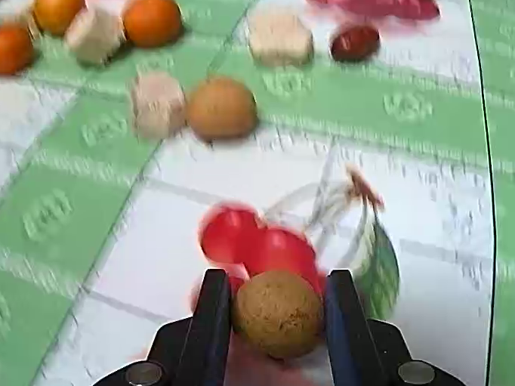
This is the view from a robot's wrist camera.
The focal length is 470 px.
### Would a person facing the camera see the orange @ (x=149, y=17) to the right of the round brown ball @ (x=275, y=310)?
yes

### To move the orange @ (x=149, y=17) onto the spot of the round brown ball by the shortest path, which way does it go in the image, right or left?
right

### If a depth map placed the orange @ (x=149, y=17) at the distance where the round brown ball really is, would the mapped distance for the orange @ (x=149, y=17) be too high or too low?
too low

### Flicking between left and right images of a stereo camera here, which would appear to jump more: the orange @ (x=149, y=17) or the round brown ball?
the round brown ball

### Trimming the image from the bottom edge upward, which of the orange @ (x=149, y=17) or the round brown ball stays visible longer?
the orange

